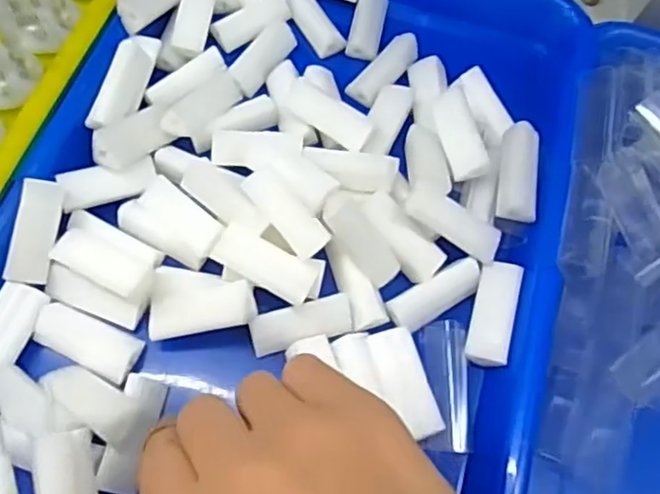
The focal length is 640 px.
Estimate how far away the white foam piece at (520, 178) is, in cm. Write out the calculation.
Endpoints: (521, 121), (515, 221)
Physical size ≈ 4.8 cm
Size in pixels = √((521 − 515)² + (221 − 121)²) = 100 px
Depth = focal length × physical size ÷ size in pixels = 640 × 4.8 ÷ 100 = 30.7 cm
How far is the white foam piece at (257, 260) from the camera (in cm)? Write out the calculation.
Endpoints: (217, 238), (310, 291)
Physical size ≈ 4.8 cm
Size in pixels = √((310 − 217)² + (291 − 238)²) = 107 px
Depth = focal length × physical size ÷ size in pixels = 640 × 4.8 ÷ 107 = 28.7 cm
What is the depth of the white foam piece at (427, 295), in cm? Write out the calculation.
Endpoints: (391, 320), (480, 268)
Physical size ≈ 4.7 cm
Size in pixels = √((480 − 391)² + (320 − 268)²) = 103 px
Depth = focal length × physical size ÷ size in pixels = 640 × 4.7 ÷ 103 = 29.2 cm
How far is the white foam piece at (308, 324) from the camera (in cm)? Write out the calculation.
Endpoints: (251, 338), (351, 311)
Physical size ≈ 4.7 cm
Size in pixels = √((351 − 251)² + (338 − 311)²) = 104 px
Depth = focal length × physical size ÷ size in pixels = 640 × 4.7 ÷ 104 = 28.9 cm
